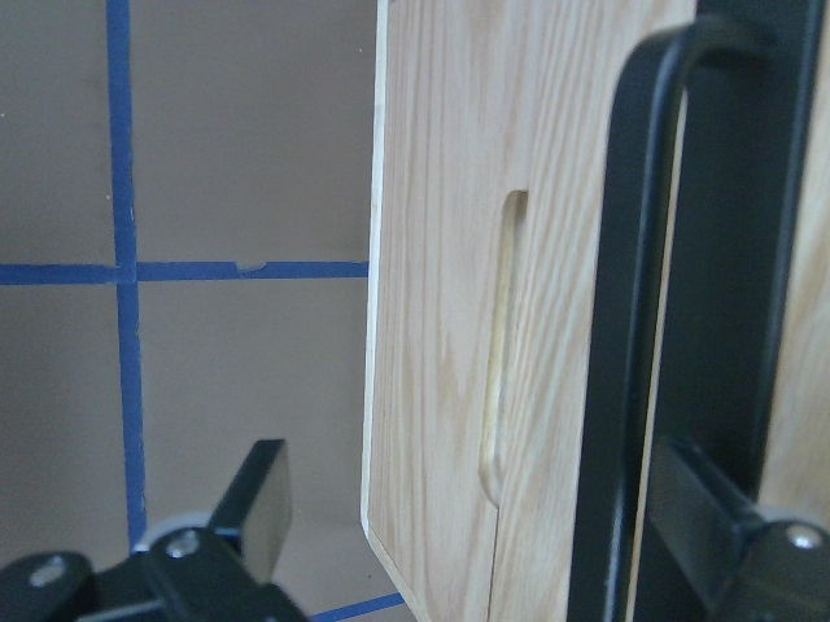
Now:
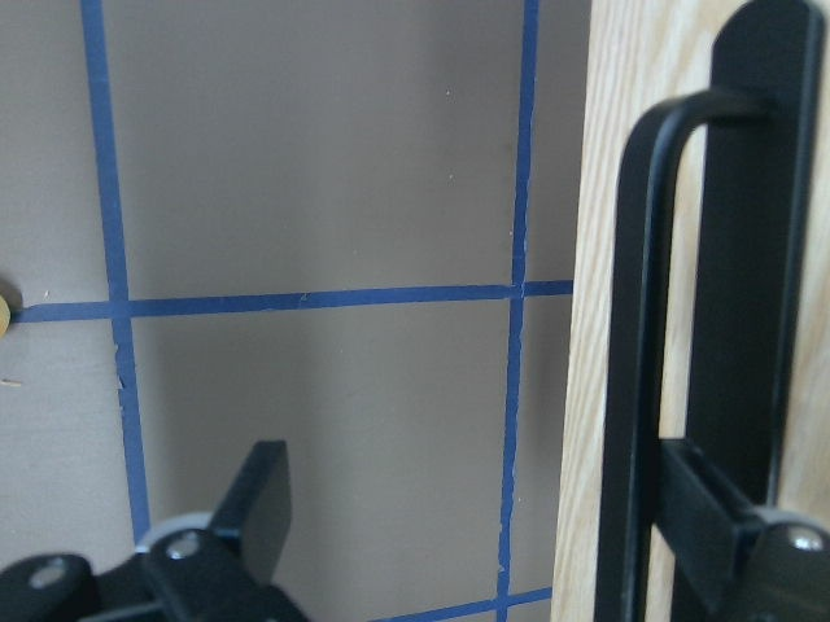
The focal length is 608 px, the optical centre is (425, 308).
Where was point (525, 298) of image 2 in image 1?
[140, 284]
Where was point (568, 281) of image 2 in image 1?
[200, 263]
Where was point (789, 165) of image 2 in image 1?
moved
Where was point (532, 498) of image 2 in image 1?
hidden
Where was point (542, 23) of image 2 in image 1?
out of view
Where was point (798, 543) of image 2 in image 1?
on the gripper
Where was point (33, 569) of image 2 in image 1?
on the gripper
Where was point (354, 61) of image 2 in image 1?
out of view
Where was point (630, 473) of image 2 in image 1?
moved
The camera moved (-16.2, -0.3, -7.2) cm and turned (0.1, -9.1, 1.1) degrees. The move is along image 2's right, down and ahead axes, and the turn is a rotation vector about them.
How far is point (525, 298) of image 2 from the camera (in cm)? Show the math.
Same point in image 1: (140, 284)
Lens distortion: small
With the camera's turn undone = (140, 284) rotated by (-0.1, 9.1, -1.1) degrees = (250, 291)
Disparity in x = 250 - 525 = -275 px
Pixels from centre = 250 - 425 = -175 px
Depth = (focal length * move right - pixels from centre * move ahead) / disparity = (608 * (-16.2) - (-175) * (-7.2)) / (-275) = (-9849.6 - 1260) / (-275) = -11109.6 / (-275) = 40.4 cm
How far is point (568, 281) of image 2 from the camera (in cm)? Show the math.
Same point in image 1: (200, 263)
Lens distortion: small
With the camera's turn undone = (200, 263) rotated by (-0.1, 9.1, -1.1) degrees = (304, 269)
Disparity in x = 304 - 568 = -264 px
Pixels from centre = 304 - 425 = -121 px
Depth = (focal length * move right - pixels from centre * move ahead) / disparity = (608 * (-16.2) - (-121) * (-7.2)) / (-264) = (-9849.6 - 871.2) / (-264) = -10720.8 / (-264) = 40.6 cm
